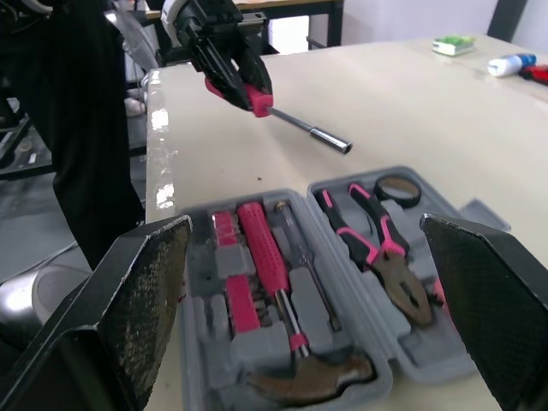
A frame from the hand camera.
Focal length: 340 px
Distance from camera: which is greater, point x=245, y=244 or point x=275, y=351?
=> point x=245, y=244
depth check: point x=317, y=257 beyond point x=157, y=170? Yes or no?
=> no
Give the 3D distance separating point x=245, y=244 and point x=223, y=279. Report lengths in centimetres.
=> 4.2 cm
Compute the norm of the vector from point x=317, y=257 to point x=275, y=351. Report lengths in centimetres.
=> 8.3 cm
